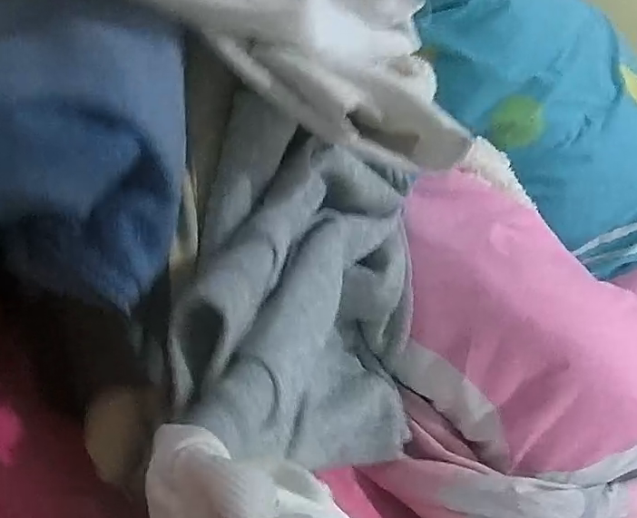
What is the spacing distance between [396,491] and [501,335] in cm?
15.9

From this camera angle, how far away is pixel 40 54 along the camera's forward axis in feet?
0.70

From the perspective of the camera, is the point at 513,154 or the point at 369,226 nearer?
the point at 369,226

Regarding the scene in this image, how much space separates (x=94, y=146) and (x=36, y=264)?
2.04 inches

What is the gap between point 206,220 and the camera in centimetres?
26.0

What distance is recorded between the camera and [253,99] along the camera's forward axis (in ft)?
0.88

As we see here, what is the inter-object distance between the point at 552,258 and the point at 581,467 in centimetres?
17.7

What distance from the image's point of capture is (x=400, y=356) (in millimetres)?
502

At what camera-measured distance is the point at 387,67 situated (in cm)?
27.6

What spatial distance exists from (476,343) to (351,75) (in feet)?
0.94

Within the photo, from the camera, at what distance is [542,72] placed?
0.54m

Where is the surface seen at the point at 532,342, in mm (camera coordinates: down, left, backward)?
(57, -158, -488)

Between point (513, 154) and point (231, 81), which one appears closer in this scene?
point (231, 81)

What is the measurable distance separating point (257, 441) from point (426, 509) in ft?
1.08

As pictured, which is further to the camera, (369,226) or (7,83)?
(369,226)

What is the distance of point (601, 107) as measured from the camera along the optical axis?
0.58m

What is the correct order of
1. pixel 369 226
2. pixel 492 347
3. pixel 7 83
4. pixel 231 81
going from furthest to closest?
pixel 492 347 → pixel 369 226 → pixel 231 81 → pixel 7 83

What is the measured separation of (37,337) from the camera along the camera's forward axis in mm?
307

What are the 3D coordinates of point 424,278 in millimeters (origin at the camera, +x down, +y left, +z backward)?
(13, -75, -488)

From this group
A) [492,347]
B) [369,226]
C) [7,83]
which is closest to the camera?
[7,83]

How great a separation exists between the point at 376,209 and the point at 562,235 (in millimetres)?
294

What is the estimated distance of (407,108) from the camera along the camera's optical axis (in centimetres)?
25.9

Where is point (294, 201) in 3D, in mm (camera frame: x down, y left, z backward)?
(-23, 9, -279)
